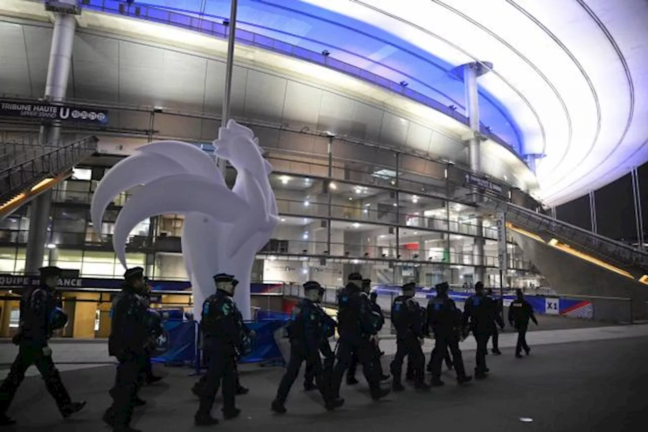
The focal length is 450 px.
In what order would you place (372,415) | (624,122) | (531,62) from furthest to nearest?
(624,122)
(531,62)
(372,415)

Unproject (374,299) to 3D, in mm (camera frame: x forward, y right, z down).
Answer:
(10305, 1156, 1910)

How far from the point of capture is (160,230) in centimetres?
3033

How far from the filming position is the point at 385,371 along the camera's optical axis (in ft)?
30.5

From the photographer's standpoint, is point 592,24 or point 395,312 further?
point 592,24

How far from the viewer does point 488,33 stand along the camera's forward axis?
33719mm

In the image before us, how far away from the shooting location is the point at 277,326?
9500 millimetres

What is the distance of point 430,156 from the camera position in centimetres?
3778

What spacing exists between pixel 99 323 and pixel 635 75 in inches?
1765

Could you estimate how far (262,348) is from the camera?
9.46 meters

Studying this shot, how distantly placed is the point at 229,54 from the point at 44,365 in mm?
11551

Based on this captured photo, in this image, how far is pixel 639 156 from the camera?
58.1 metres

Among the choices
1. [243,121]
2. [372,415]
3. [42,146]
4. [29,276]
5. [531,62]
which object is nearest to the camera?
[372,415]

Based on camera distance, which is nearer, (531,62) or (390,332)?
(390,332)

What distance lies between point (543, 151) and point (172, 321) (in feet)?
188

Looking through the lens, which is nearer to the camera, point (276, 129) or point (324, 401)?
point (324, 401)

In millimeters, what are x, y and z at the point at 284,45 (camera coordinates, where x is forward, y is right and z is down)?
(29859, -2642, -11324)

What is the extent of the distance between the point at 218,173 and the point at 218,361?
20.1 feet

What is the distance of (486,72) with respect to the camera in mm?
39062

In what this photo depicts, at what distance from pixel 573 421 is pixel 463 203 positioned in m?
32.6

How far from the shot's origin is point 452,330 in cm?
809

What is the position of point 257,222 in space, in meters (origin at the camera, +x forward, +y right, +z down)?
(10.48, -1.54, 0.15)

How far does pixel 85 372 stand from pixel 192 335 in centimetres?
204
